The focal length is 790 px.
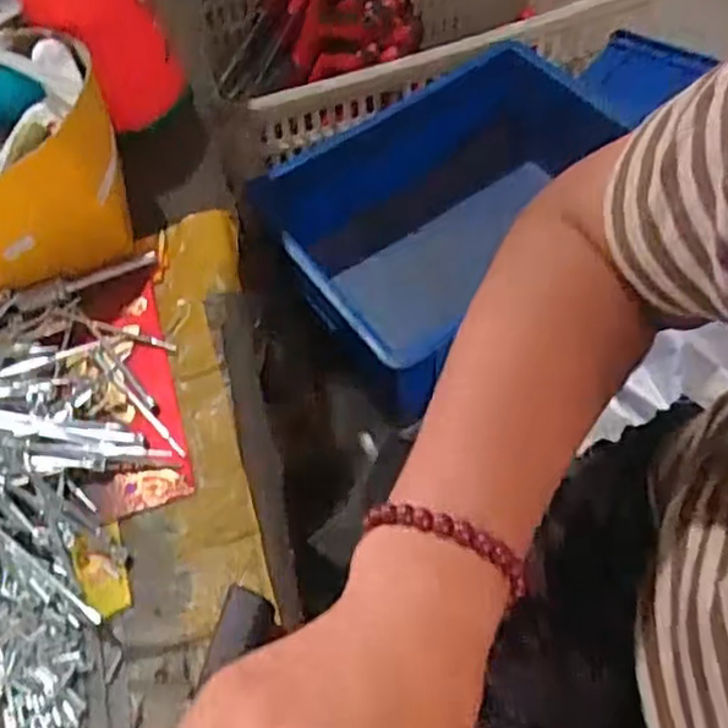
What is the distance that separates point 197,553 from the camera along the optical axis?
0.367 meters

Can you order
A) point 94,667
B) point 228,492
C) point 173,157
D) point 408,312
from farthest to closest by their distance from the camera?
1. point 408,312
2. point 173,157
3. point 228,492
4. point 94,667

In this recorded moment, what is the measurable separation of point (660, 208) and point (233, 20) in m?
1.410

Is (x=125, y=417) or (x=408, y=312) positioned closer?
(x=125, y=417)

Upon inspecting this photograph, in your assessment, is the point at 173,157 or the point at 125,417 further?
the point at 173,157

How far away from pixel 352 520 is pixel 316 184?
0.431 m

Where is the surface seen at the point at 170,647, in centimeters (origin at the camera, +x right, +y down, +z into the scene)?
(-8.6, 12.3, 34.6)

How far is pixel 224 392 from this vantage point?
417mm

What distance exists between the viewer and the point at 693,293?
1.119ft

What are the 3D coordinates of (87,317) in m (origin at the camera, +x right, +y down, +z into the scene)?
(-0.165, -0.028, 0.454)

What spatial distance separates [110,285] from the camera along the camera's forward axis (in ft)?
1.546

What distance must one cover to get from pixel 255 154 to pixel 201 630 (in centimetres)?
87.8

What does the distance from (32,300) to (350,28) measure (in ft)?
3.203

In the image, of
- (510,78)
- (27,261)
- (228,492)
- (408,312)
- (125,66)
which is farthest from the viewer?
(510,78)

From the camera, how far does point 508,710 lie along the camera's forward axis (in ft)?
1.396

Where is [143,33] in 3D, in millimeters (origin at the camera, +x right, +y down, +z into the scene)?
(-148, -222, 504)

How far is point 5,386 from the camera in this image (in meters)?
0.411

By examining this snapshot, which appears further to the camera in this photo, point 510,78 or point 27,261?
point 510,78

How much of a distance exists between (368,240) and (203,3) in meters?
0.649

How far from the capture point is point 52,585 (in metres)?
0.364

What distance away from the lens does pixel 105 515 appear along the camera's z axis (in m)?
0.383

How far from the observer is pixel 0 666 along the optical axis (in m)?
0.349

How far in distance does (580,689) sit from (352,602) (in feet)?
0.638
